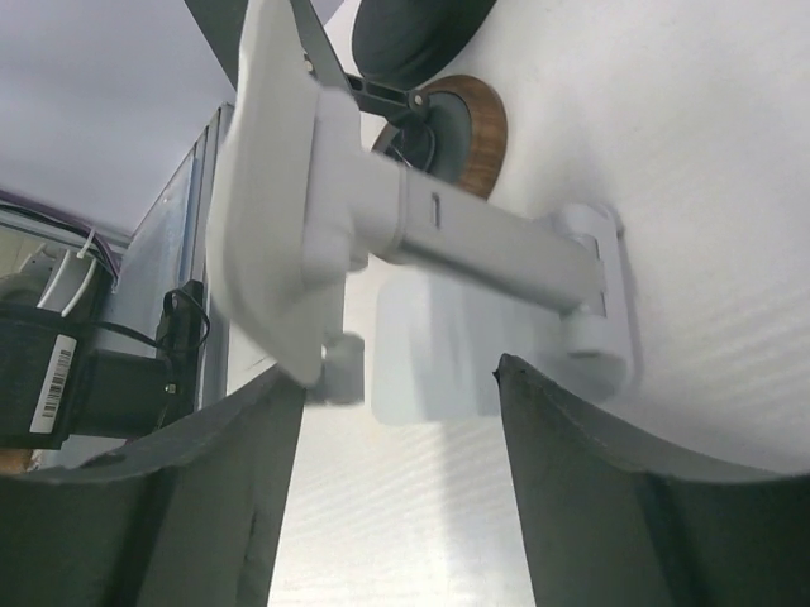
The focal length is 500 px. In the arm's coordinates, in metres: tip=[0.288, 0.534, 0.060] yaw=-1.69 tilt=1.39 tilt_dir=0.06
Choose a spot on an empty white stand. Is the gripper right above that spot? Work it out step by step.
Empty white stand: at (418, 242)
Spot straight below the gripper: (487, 393)
Gap right in the picture ≈ 0.042 m (measured parallel to the ground, though from here the point appears left of the landing spot)
Gap up in the picture ≈ 0.010 m
Picture right, in the arm's axes = (cos(yaw), sin(yaw)) = (cos(-1.69), sin(-1.69)) = (-0.119, -0.993)
Picture up, in the arm's axes = (-sin(yaw), cos(yaw)) = (0.993, -0.119)
Move = gap right · picture right + gap up · picture up = 0.042 · (-0.119, -0.993) + 0.010 · (0.993, -0.119) = (0.005, -0.043) m
New position = tip + move = (0.288, 0.534) + (0.005, -0.043) = (0.293, 0.491) m
Length of the move = √(0.005² + (-0.043)²) = 0.043 m
Lined up (within 0.02 m)? 0.043 ≥ 0.02, so no
